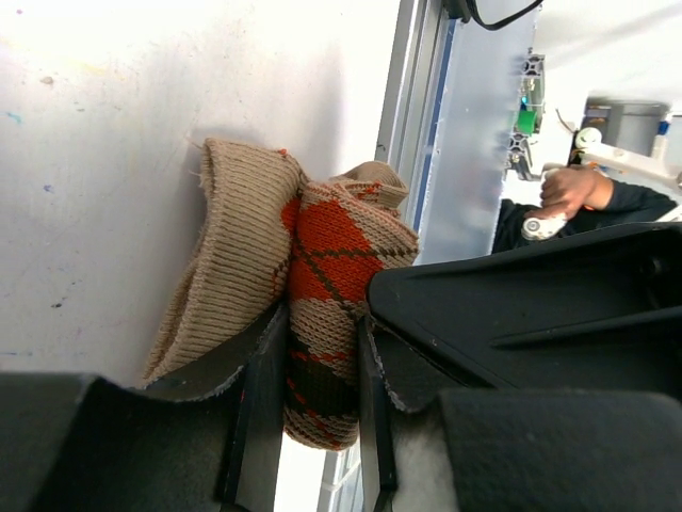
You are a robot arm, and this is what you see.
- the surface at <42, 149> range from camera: 7.9 cm
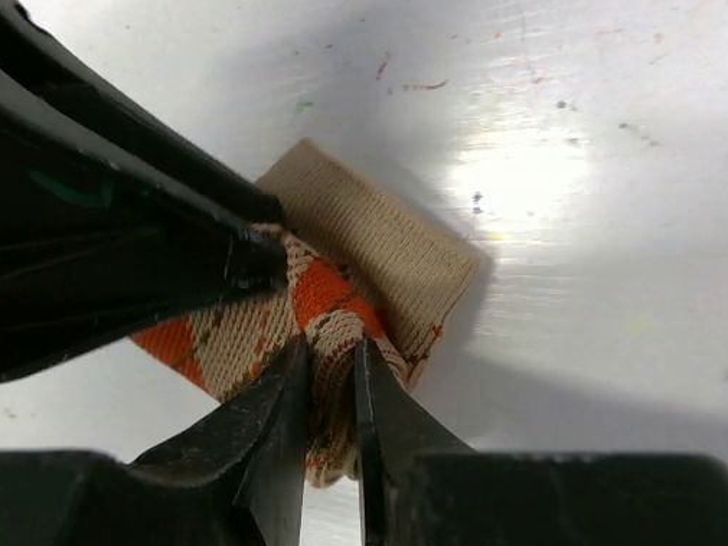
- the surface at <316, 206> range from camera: 17.3 cm
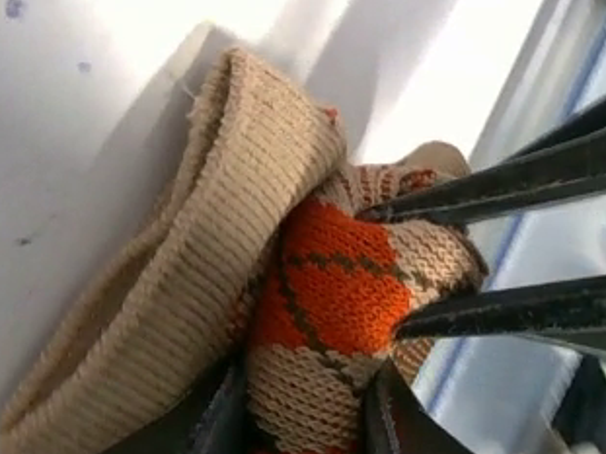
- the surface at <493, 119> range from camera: 24.6 cm
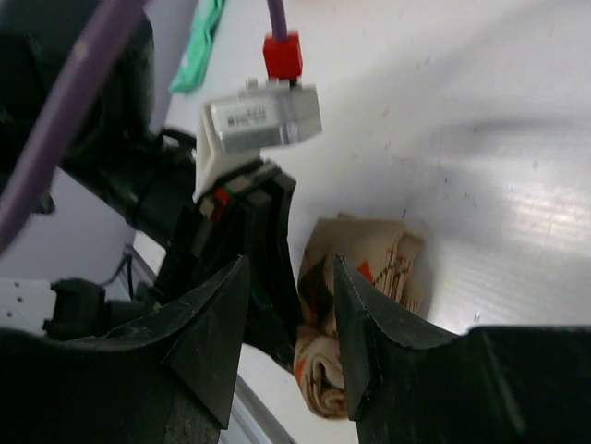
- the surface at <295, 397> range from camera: 27.2 cm
